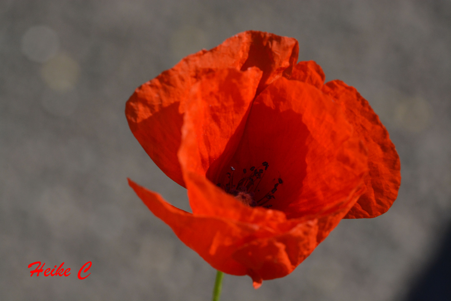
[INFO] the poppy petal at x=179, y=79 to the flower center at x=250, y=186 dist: 4.3 cm
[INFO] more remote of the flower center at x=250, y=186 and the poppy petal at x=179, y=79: The flower center
